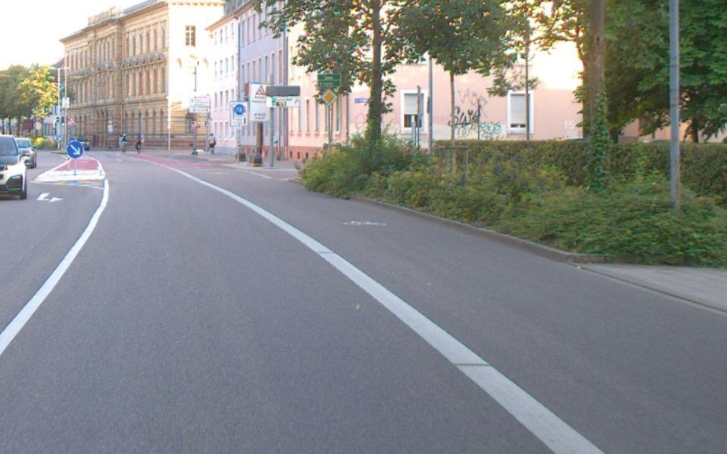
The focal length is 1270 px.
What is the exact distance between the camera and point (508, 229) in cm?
2054

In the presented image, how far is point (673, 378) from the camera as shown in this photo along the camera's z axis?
8672 mm

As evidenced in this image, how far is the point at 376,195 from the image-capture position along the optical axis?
3291cm

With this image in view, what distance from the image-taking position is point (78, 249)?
17.0 metres

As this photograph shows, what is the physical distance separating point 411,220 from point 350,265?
9670 millimetres

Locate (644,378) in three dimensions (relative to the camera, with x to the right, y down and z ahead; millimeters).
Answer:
(1823, 930, 8618)

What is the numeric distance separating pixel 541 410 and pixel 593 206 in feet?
36.3

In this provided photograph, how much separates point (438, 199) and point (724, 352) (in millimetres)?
16509

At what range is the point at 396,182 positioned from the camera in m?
30.1

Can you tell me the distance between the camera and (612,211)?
17.8 m

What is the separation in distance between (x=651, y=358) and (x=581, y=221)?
8605 millimetres

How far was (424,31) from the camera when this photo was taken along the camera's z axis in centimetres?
2772

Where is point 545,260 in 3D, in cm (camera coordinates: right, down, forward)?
(237, 40, 1717)

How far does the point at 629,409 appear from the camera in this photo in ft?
25.0

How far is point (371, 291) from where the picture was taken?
12867 mm

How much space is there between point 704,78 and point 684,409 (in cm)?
2507

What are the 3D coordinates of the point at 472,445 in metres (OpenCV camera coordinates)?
(0.54, 1.03, 6.52)
